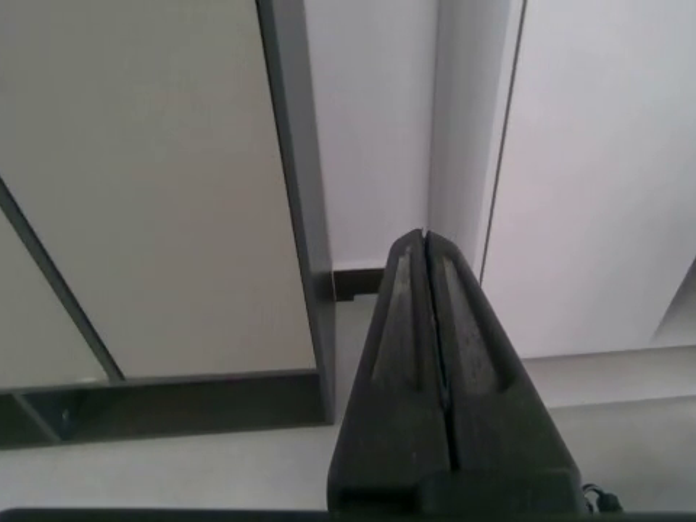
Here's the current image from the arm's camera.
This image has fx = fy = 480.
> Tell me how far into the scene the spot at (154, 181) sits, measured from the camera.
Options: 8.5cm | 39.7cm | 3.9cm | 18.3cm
39.7cm
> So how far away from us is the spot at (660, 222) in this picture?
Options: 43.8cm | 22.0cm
43.8cm
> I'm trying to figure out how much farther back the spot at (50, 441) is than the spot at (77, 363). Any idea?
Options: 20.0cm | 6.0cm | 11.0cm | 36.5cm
11.0cm
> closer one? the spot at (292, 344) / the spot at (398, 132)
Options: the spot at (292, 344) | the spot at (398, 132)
the spot at (292, 344)
